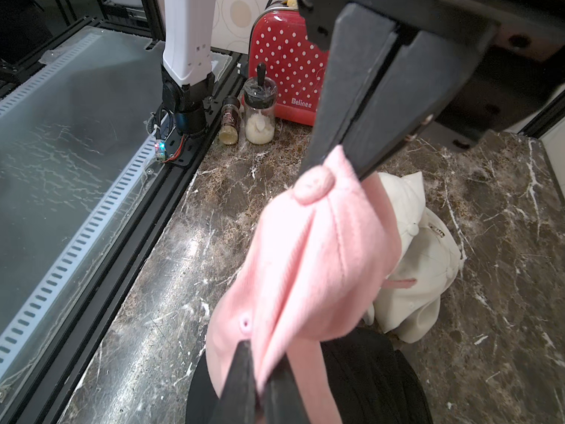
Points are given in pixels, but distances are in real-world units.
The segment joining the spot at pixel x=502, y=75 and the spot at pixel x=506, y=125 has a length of 2.3 cm.
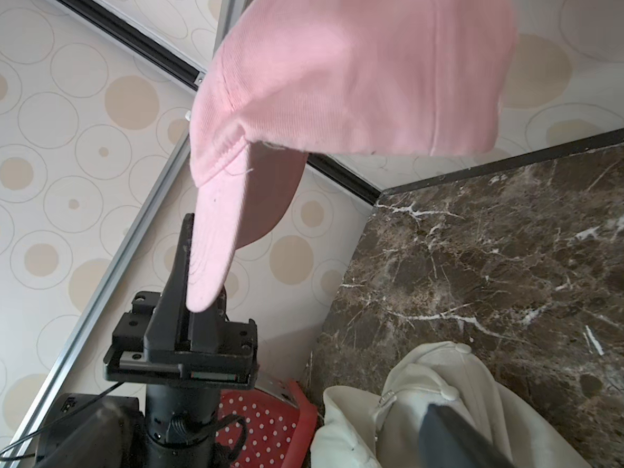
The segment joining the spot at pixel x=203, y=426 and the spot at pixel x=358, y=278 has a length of 48.5 cm.
